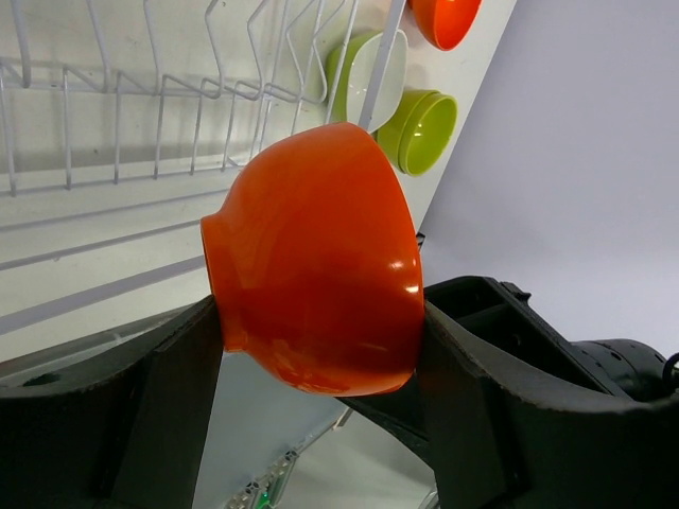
Prompt: What's the distance from my viewpoint to the point at (35, 211)? No need to be exact.
Response: 27 centimeters.

Prompt: Please give distance of the point at (35, 211) from the point at (429, 45). No need to be exact.
Response: 50 centimeters.

Prompt: What's the 3D distance the point at (259, 69) to the point at (622, 392)? No need to be exact.
Response: 34 centimeters.

Prompt: What is the direct line distance between the point at (245, 317) and the point at (173, 181)? No need to be exact.
Response: 25 centimeters.

